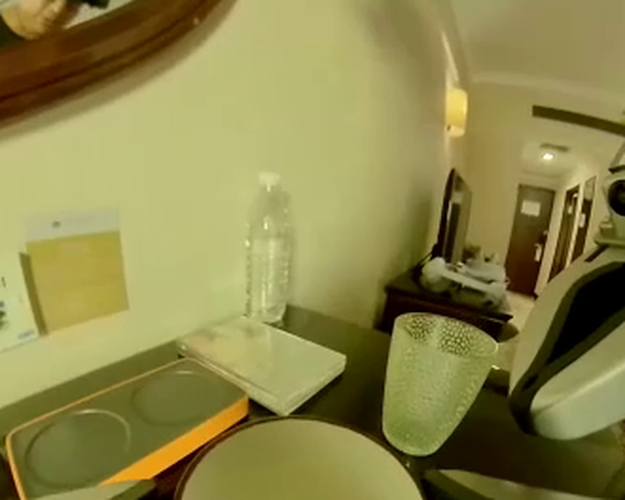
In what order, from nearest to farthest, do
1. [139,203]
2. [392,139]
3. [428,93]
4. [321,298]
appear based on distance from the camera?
[139,203], [321,298], [392,139], [428,93]

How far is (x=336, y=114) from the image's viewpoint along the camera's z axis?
0.673 metres

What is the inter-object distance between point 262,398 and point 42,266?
25.7 cm

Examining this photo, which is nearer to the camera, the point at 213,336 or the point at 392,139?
the point at 213,336

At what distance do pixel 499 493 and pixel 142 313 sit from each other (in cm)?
37.7

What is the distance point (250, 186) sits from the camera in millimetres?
467

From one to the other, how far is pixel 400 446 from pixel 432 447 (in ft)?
0.086

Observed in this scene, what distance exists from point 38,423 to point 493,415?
41.9cm

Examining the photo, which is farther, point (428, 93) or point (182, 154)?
point (428, 93)

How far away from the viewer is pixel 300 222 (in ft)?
1.962

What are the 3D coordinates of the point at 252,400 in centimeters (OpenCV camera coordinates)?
(-5.5, 13.6, 23.2)

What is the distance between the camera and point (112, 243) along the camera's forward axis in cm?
28.6

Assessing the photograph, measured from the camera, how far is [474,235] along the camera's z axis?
3778 millimetres

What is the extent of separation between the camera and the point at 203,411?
0.615 ft

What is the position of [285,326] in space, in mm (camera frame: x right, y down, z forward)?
(-42, 116, 426)

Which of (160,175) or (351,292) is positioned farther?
(351,292)

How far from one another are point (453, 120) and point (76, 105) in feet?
7.848

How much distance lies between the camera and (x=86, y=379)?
24.1 cm

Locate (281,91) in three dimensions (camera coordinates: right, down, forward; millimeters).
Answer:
(-50, -281, 504)

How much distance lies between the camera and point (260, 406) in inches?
8.90

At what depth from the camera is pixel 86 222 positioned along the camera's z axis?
10.24 inches

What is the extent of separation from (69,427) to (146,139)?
1.019 feet

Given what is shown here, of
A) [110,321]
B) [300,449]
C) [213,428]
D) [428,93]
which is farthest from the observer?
[428,93]
